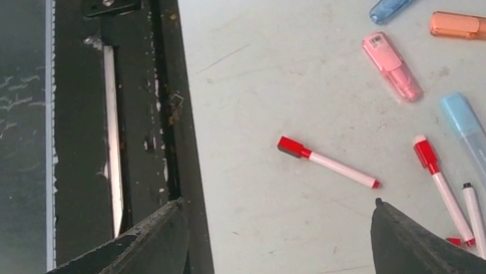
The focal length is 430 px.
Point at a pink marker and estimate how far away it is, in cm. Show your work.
Position in the image: (290, 146)
Endpoints: (278, 141), (380, 184)
Apparent size = √((380 − 278)² + (184 − 141)²) = 111 px
Real size ≈ 10.6 cm
Depth = focal length × real size ÷ apparent size = 430 × 10.6 ÷ 111 = 41.1 cm
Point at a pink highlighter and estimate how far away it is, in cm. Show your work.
Position in the image: (384, 55)
Endpoints: (370, 35), (414, 99)
Apparent size = √((414 − 370)² + (99 − 35)²) = 78 px
Real size ≈ 8.4 cm
Depth = focal length × real size ÷ apparent size = 430 × 8.4 ÷ 78 = 46.3 cm
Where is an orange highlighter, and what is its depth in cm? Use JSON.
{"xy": [458, 25], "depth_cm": 44.9}
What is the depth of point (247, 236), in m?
0.413
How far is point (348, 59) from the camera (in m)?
0.464
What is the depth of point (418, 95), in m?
0.436
